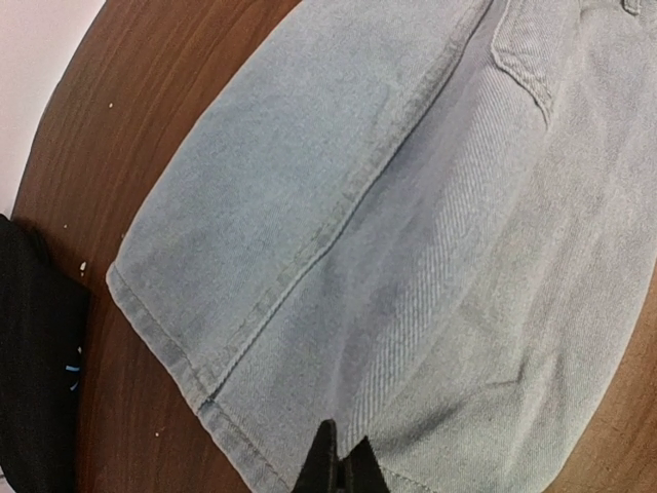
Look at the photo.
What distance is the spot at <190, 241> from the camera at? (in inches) around 7.4 in
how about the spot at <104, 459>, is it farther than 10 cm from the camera yes
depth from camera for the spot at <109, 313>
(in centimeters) around 21.6 cm
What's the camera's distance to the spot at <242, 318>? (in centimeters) around 17.7 cm
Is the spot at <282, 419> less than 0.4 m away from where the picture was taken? yes
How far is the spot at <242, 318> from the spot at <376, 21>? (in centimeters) around 19.2 cm
